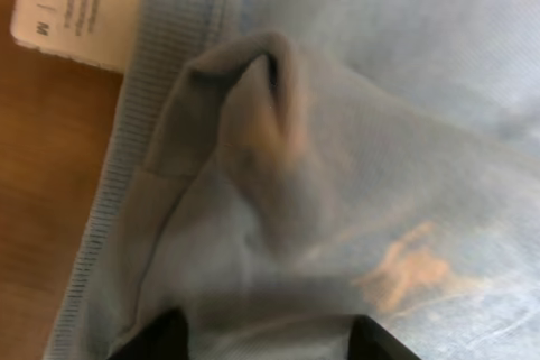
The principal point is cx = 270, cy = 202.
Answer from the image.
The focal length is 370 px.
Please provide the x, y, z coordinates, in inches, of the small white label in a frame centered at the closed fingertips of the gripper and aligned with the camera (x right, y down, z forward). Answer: -1.5, -2.8, -0.7
